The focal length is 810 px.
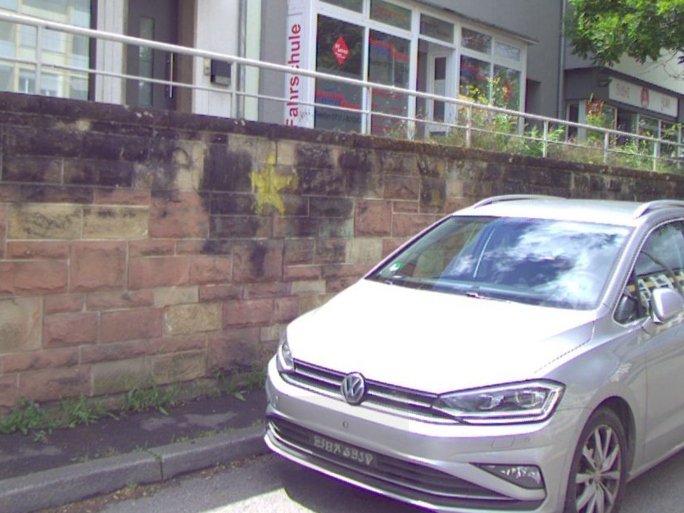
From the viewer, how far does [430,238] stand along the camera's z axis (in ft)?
17.7

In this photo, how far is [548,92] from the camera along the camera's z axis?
18.4m

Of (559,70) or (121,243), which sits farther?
(559,70)

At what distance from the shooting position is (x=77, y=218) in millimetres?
4662

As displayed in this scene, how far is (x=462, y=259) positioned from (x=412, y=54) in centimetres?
783

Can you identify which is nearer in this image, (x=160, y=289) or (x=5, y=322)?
(x=5, y=322)

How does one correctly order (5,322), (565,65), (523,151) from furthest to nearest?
(565,65) > (523,151) > (5,322)

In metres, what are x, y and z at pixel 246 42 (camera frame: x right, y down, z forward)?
(-1.30, -2.81, 10.93)

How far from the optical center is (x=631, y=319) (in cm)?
438

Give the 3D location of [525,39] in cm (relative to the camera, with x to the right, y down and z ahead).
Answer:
(351, -410, 1651)

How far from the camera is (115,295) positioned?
4.92m

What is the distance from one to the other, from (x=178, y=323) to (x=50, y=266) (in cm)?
107

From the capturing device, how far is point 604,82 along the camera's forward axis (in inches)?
755

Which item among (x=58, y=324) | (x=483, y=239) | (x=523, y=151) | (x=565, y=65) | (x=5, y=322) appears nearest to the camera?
(x=5, y=322)

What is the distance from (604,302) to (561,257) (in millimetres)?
1775

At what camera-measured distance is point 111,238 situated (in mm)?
4865

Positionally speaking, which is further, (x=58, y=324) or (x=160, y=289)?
(x=160, y=289)

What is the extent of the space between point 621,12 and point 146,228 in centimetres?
984

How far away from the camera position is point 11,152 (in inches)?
169

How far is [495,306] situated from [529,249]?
6.08 ft

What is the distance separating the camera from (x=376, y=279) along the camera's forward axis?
4925 millimetres

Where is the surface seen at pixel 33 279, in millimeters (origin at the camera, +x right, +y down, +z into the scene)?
(-1760, 131, 4443)

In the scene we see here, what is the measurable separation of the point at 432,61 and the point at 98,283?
14608 millimetres
